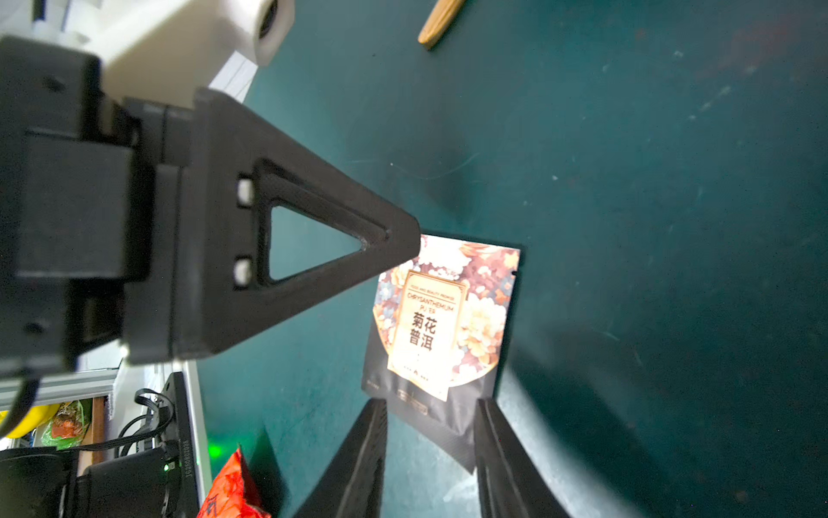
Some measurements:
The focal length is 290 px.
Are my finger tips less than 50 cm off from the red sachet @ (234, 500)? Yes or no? yes
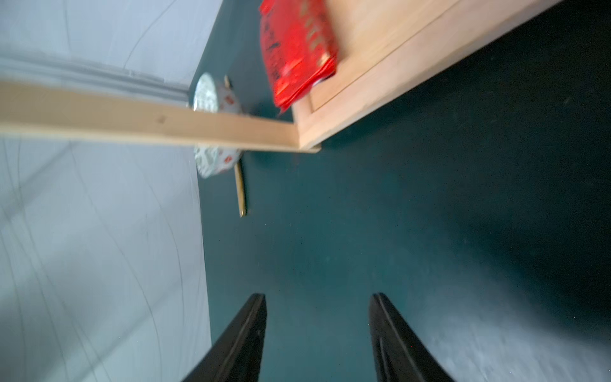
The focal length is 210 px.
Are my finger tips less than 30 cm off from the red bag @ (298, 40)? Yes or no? yes
